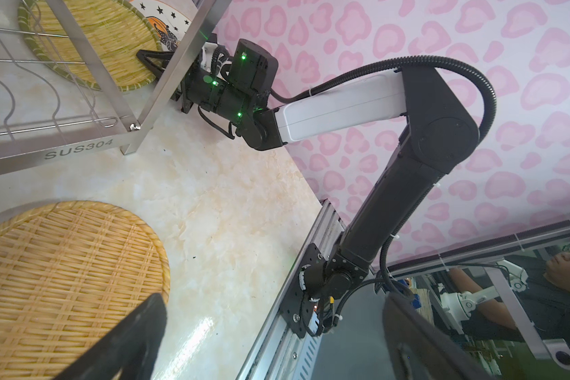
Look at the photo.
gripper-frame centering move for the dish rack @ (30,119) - Left 29.1 cm, up 2.2 cm.
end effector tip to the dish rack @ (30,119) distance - 35.9 cm.
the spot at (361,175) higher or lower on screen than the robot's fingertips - Higher.
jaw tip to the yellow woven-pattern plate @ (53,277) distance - 26.1 cm.
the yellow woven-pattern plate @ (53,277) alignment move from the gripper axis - Left 22.1 cm, down 10.0 cm.
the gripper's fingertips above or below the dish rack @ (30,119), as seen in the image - Below.
